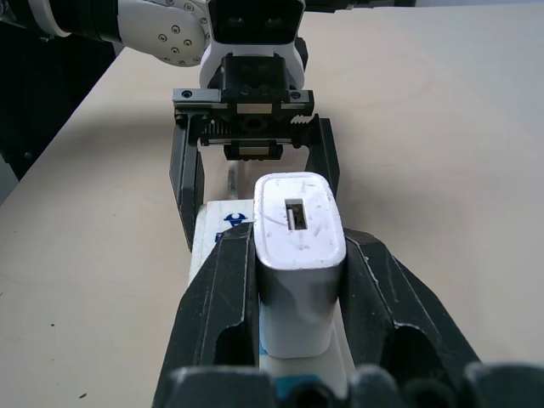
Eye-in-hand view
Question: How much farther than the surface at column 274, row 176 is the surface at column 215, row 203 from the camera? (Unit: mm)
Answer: 61

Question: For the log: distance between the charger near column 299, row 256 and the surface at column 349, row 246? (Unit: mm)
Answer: 13

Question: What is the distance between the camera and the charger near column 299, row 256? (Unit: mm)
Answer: 79

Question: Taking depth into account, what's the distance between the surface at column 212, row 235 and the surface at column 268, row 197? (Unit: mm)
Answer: 61

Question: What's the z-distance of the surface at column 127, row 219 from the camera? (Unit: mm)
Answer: 201

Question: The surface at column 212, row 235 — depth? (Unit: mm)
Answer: 148

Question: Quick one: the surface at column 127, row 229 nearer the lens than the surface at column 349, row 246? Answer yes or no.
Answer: No.

